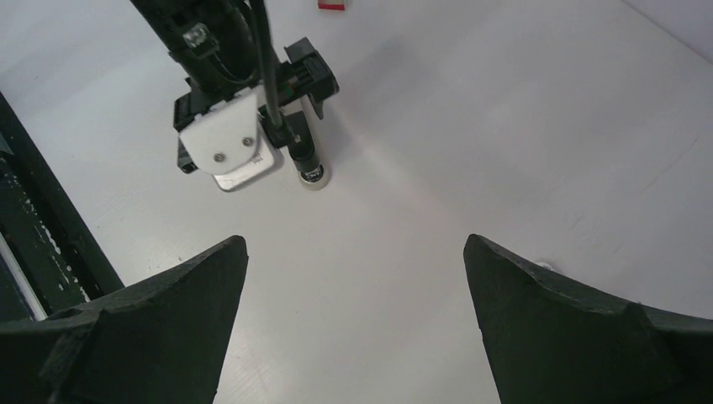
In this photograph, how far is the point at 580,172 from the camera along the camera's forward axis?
41.1 centimetres

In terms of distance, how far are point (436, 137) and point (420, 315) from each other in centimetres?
20.6

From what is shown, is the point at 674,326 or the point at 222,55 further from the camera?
the point at 222,55

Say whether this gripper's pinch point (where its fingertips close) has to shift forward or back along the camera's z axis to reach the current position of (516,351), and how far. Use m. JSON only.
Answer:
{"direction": "back", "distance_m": 0.047}

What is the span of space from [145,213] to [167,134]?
0.346 feet

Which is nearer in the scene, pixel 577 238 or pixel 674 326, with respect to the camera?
pixel 674 326

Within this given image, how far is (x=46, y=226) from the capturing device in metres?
0.446

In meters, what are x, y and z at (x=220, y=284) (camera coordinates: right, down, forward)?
(-0.046, 0.027, 0.119)

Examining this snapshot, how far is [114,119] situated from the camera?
478 mm

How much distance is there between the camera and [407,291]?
1.289 feet

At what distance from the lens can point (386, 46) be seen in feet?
1.550

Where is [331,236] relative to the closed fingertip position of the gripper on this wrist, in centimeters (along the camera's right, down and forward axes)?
(-3.0, 2.2, 26.5)

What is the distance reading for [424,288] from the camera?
1.287 ft

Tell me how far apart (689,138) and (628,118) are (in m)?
0.068

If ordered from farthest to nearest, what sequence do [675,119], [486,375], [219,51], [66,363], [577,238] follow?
[675,119], [577,238], [486,375], [219,51], [66,363]

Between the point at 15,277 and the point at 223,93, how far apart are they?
392 millimetres

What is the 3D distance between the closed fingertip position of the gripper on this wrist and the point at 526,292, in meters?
0.071

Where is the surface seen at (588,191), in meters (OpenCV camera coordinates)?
(0.259, -0.012, 0.405)

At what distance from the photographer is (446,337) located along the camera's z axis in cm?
37.8

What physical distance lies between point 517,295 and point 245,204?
0.379 meters

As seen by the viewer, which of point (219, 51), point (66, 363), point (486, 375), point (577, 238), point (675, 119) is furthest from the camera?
point (675, 119)

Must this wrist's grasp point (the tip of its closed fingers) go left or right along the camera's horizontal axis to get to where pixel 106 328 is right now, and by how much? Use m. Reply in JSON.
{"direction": "left", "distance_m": 0.044}

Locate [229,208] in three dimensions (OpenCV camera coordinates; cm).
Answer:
(-15.6, 0.7, 43.3)

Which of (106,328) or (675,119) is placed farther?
(675,119)

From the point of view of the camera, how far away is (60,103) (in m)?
0.491

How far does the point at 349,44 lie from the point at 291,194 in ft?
0.708

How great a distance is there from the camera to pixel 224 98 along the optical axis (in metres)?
0.258
